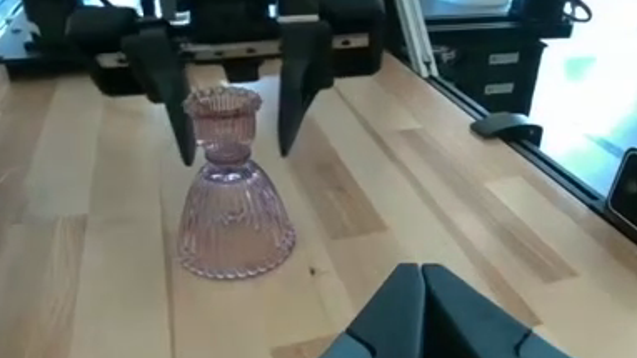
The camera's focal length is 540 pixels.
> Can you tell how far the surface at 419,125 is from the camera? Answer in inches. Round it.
About 20 in
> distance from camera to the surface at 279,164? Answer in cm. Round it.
About 44 cm
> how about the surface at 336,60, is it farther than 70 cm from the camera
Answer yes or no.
No
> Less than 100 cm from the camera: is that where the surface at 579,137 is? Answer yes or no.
No
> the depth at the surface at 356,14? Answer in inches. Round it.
About 14 in
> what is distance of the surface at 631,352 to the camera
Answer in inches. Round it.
About 10 in
